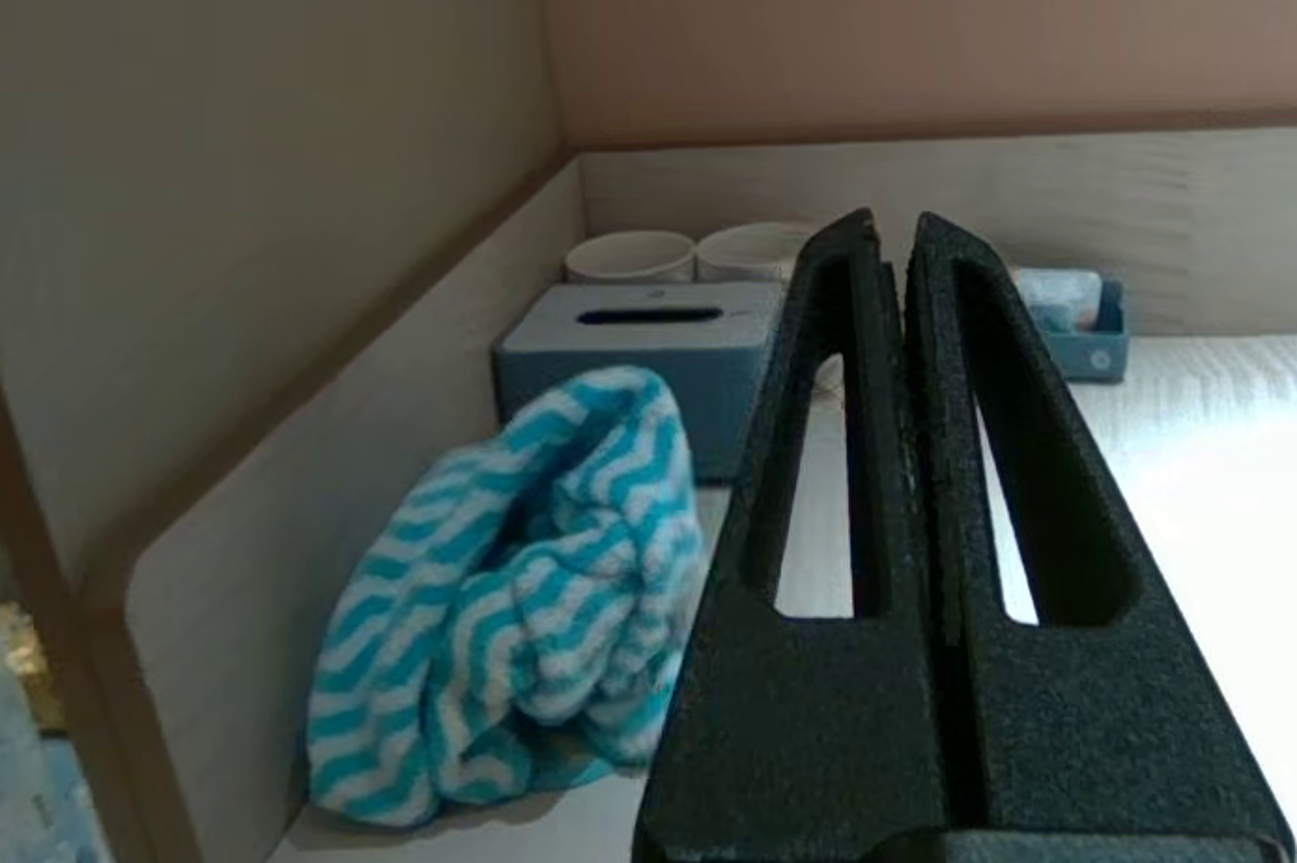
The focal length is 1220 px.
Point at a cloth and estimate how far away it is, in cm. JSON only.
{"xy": [513, 596], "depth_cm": 46.9}
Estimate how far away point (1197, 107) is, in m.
0.811
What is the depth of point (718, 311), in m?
0.726
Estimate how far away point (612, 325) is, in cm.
70.6
